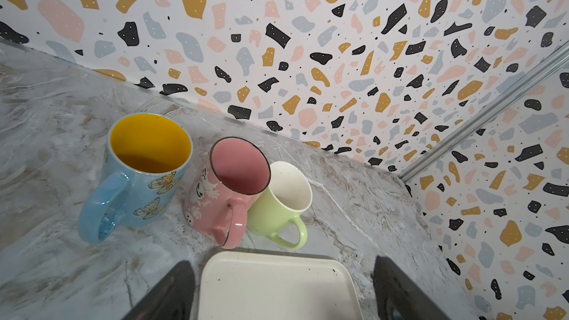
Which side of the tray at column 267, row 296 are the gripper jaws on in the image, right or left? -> right
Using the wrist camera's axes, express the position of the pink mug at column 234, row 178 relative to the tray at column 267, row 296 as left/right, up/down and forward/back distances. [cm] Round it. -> left by 5 centimetres, up by 15 centimetres, forward by 3 centimetres
